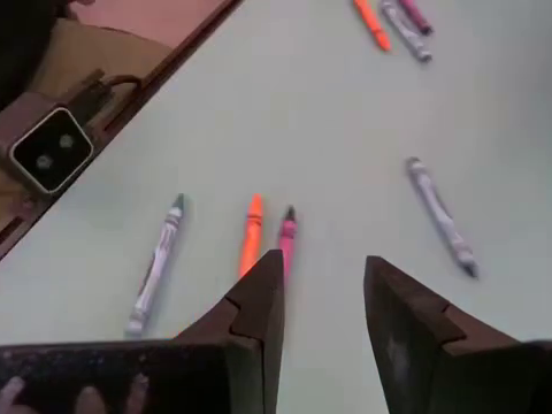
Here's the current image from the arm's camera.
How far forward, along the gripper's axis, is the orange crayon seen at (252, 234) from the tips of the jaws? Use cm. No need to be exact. 9 cm
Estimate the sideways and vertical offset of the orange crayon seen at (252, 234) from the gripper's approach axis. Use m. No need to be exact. 0.03 m to the left / 0.03 m down
